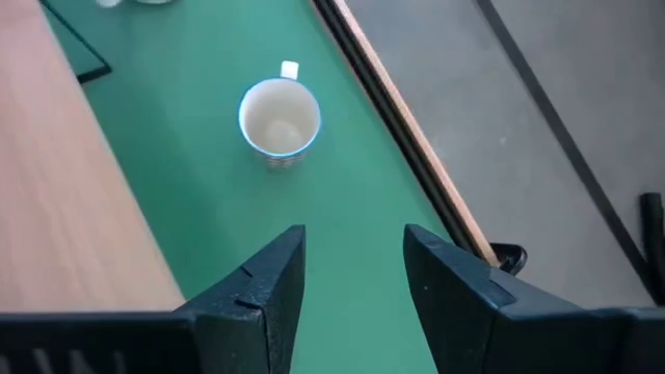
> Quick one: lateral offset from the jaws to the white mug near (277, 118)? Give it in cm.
left by 8.0 cm
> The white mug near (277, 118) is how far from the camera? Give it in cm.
about 43.1 cm
